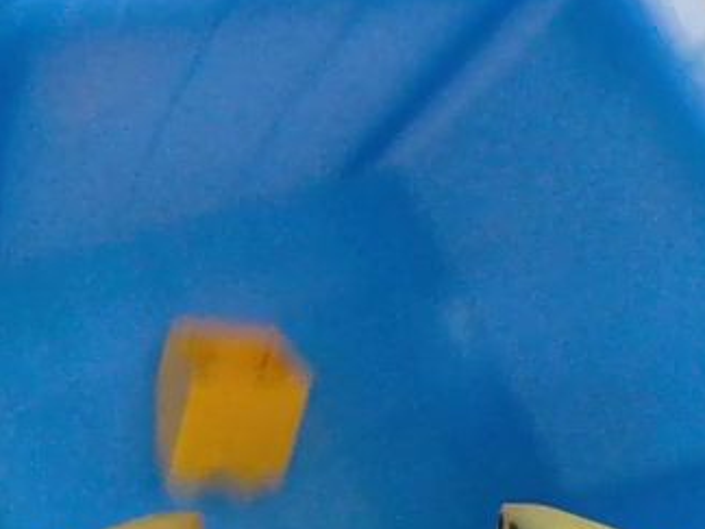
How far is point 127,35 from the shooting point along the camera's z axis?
15.7 cm

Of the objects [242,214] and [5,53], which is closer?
[5,53]

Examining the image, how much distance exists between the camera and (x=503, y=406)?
28.8 centimetres

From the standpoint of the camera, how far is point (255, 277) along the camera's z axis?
0.873 feet

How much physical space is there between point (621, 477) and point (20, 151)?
0.197 metres

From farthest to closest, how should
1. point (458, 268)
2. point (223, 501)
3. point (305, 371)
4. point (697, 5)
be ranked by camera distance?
1. point (697, 5)
2. point (458, 268)
3. point (305, 371)
4. point (223, 501)

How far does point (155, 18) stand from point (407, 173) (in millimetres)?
160

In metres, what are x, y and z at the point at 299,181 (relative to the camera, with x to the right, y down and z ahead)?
(-0.017, -0.026, 0.273)

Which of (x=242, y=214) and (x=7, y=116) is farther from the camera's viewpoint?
(x=242, y=214)

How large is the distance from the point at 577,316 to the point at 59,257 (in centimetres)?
15.4

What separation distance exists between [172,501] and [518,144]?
0.146 meters

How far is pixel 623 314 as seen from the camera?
25.1 centimetres

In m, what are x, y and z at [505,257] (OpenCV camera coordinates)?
(0.050, -0.002, 0.281)

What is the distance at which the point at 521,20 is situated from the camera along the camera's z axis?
0.238m

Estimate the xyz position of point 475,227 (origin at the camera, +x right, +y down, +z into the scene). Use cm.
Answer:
(4.1, -1.3, 28.8)

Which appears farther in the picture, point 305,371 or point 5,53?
point 305,371

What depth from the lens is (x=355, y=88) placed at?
8.92 inches

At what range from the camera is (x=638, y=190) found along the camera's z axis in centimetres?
23.7

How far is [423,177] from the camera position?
11.86 inches

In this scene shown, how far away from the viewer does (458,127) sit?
0.919 feet

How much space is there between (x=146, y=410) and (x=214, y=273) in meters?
0.048

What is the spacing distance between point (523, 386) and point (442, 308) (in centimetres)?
3.7

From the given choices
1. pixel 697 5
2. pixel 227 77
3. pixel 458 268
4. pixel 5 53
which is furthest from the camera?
pixel 697 5
